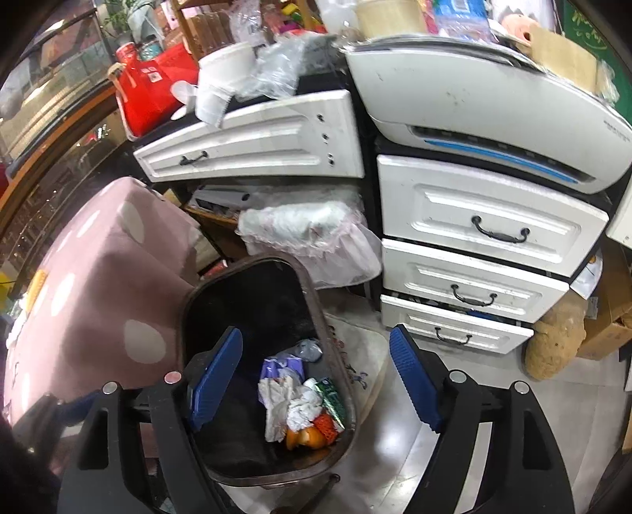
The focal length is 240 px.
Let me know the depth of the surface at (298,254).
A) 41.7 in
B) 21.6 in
B) 21.6 in
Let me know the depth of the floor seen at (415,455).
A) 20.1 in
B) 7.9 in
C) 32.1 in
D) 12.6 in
A) 20.1 in
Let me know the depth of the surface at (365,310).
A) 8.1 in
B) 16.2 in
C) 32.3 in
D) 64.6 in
C) 32.3 in
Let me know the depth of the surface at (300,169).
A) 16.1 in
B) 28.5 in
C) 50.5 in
A) 16.1 in
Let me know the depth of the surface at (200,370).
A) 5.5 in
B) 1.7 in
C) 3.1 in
C) 3.1 in
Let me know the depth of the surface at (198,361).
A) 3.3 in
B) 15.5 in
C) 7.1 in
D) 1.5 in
A) 3.3 in
